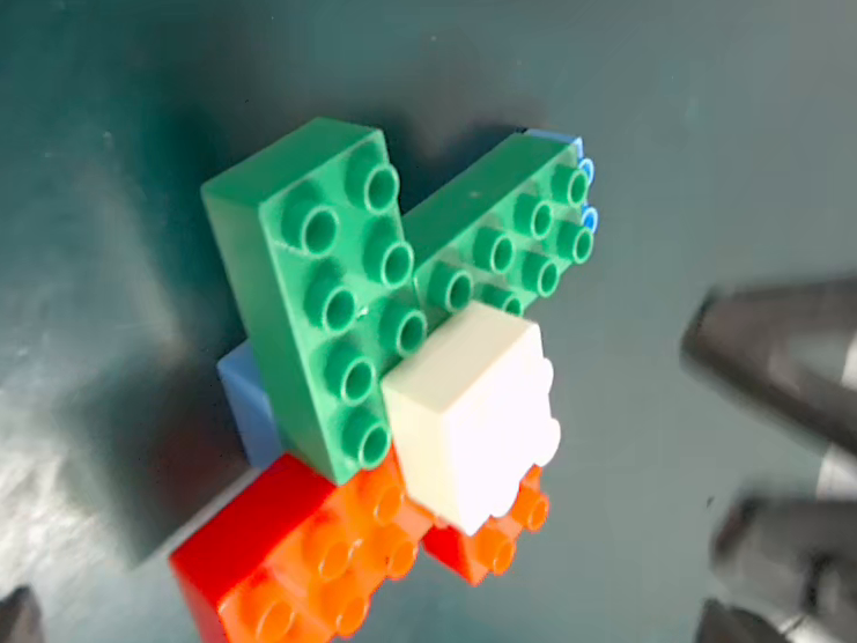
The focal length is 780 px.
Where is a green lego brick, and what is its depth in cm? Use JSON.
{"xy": [302, 209], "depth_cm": 13.1}
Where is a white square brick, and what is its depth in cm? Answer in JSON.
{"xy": [471, 387], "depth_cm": 14.9}
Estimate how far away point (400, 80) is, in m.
0.200
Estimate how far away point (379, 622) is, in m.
0.239
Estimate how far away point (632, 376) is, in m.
0.332
